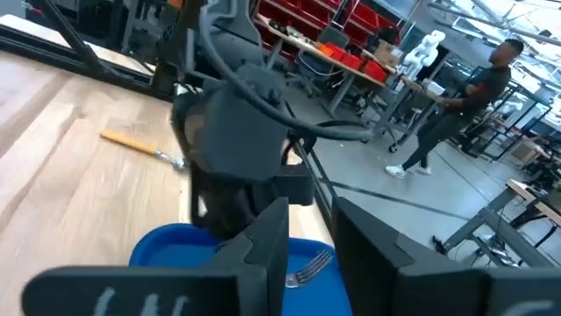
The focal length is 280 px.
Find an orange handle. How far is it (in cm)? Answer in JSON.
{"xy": [110, 135], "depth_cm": 49.2}
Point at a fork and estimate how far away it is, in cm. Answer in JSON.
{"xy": [293, 279], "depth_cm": 43.6}
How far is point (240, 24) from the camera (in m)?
0.28
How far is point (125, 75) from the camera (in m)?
0.64
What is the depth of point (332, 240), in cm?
55.9
